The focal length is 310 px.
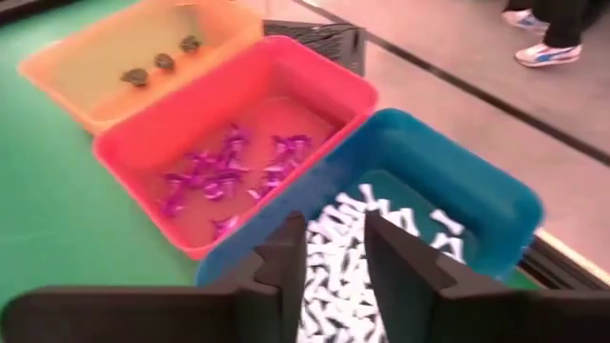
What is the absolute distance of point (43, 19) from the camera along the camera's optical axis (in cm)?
41.9

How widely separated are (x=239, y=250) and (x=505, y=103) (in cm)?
148.4

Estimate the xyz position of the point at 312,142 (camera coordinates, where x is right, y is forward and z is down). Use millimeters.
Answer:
(4, 285, -28)

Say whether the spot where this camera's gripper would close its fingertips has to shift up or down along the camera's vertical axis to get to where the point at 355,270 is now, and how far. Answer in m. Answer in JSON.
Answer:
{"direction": "down", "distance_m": 0.050}

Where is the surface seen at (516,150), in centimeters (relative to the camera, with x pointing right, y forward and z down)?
(79.7, 117.2, -8.8)

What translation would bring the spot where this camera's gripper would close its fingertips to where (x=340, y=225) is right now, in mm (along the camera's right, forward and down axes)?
(14, 129, 22)

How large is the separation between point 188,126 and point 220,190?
0.062 meters

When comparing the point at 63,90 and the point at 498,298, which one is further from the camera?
the point at 63,90

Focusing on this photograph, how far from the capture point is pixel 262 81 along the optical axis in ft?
0.969

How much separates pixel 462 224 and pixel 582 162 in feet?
4.150

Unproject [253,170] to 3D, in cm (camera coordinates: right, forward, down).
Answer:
(-4.8, 27.1, -0.3)

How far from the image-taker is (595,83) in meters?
1.372

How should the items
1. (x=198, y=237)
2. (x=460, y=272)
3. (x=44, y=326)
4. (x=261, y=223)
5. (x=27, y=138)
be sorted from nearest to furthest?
(x=44, y=326), (x=460, y=272), (x=261, y=223), (x=198, y=237), (x=27, y=138)

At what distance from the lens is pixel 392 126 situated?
233mm

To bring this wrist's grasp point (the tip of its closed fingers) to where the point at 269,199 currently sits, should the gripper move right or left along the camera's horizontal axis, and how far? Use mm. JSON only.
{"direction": "left", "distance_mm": 34}

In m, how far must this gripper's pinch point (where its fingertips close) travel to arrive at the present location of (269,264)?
0.046

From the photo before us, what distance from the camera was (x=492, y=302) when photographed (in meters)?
0.047

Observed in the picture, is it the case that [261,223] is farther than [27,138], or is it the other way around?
[27,138]

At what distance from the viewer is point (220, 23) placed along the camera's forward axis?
34.3cm

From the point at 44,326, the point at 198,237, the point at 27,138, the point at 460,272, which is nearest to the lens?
the point at 44,326

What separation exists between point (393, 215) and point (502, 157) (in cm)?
113.5

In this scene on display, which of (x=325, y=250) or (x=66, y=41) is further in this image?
(x=66, y=41)

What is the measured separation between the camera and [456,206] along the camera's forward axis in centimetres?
23.1

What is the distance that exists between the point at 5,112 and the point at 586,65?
203.5 centimetres

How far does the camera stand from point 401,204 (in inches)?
9.78

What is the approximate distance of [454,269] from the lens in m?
0.064

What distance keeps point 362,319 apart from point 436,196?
11.0 centimetres
